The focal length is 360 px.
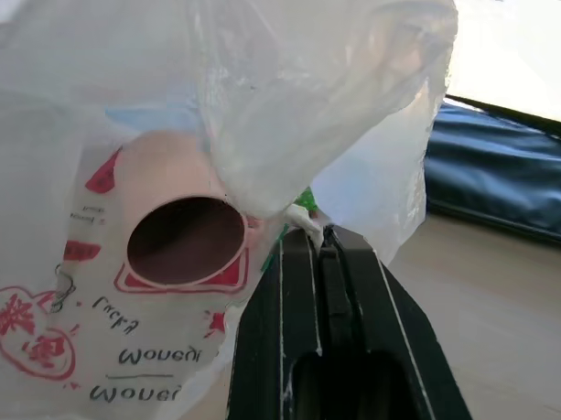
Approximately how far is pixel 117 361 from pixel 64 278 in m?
0.075

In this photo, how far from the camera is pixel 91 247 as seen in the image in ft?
0.862

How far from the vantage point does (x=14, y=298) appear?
23.8cm

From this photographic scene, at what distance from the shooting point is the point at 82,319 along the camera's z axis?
0.777 feet

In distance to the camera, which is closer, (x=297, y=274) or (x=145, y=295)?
(x=297, y=274)

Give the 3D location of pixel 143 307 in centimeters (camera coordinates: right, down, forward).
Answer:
(-9.4, 6.7, 24.5)

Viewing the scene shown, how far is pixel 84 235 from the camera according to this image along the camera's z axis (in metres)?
0.259

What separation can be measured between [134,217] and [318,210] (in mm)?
137

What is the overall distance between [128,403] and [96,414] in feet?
0.059

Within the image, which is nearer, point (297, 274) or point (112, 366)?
point (297, 274)

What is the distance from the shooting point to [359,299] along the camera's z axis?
0.064 meters

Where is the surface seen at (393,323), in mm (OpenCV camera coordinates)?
(19, 19, 61)

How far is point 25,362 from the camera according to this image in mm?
219

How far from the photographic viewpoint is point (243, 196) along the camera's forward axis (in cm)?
9.5

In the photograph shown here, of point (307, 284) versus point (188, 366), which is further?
point (188, 366)

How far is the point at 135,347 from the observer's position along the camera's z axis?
0.230 metres

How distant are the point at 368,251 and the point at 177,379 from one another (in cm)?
19.2
